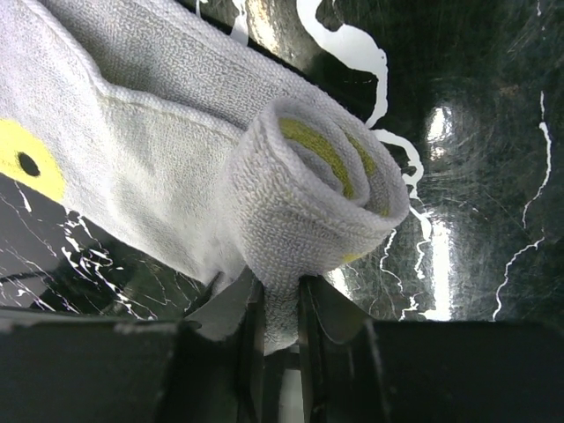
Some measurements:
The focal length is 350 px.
- TCP lateral offset to the towel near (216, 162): Left 0.029 m.
- the towel forward offset from the gripper tips along the approach axis: 0.035 m.
